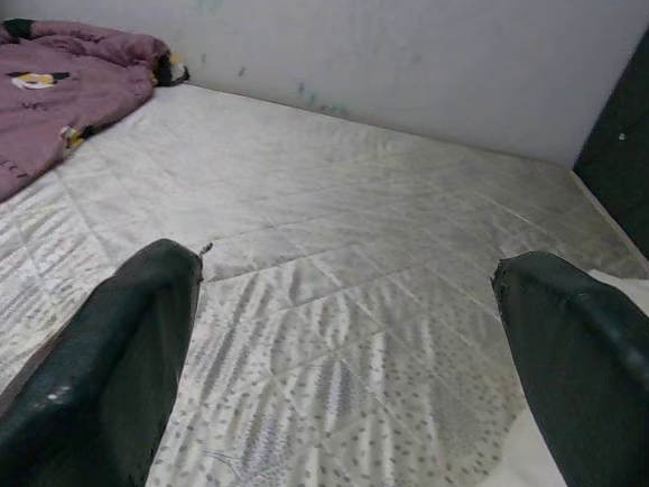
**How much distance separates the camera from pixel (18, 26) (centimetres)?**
Roughly 125.7 centimetres.

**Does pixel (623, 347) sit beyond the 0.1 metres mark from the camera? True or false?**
False

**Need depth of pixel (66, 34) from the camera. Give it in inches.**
That's 49.1 inches.

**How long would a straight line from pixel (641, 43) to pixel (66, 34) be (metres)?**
Best guess: 1.489 metres.

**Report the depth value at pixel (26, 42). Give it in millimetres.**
That's 1232 millimetres.

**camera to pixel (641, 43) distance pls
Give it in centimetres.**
I'd say 111.2 centimetres.

